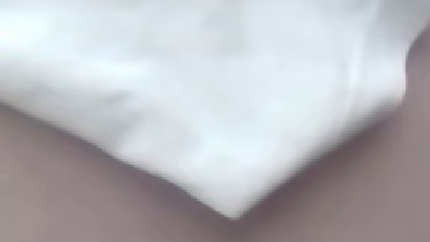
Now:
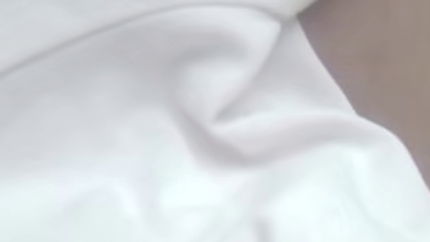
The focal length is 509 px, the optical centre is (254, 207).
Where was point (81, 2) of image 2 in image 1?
out of view
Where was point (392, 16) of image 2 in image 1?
out of view
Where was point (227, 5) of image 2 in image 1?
out of view
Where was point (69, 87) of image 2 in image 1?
out of view
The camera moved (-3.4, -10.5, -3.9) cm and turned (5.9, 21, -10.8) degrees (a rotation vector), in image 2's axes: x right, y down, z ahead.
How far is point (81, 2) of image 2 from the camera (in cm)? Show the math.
Match in image 1: out of view, so can't triangulate
Estimated depth: about 15.1 cm
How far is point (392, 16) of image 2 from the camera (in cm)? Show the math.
Match in image 1: out of view, so can't triangulate
Estimated depth: about 25.6 cm
